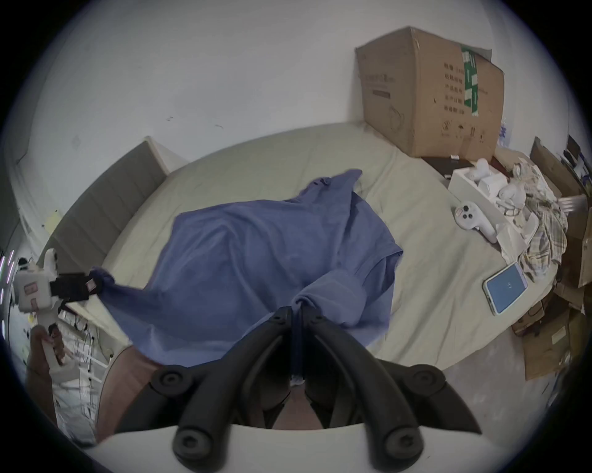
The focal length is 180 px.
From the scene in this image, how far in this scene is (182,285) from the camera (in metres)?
0.33

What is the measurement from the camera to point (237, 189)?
562mm

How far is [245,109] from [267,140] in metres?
0.28

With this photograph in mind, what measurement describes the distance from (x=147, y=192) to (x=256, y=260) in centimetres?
117.4

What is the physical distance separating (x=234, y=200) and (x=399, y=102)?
709 millimetres

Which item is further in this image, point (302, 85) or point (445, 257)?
point (302, 85)

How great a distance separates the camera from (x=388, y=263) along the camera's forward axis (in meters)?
0.27

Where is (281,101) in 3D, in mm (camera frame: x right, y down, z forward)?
(-88, -818, 849)

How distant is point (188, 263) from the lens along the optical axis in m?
0.37

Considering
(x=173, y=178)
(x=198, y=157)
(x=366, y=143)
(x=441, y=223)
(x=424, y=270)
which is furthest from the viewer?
(x=198, y=157)

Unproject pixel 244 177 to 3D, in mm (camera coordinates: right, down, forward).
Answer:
(-195, -224, 614)

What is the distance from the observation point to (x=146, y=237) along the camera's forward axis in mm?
528

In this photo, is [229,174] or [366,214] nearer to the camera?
[366,214]

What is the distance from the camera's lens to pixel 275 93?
0.81 meters

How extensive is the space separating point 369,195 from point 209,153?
1.17 meters

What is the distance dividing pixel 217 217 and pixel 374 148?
2.020 feet

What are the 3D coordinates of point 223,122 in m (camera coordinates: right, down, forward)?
(-0.475, -0.751, 0.924)

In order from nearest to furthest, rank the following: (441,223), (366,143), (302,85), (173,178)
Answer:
(441,223)
(366,143)
(302,85)
(173,178)

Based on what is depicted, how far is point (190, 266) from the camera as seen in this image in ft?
1.20

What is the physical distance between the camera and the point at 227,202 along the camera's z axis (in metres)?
0.52

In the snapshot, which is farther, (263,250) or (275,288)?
(263,250)

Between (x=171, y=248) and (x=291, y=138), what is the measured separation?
770mm

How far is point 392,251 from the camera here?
0.28 meters
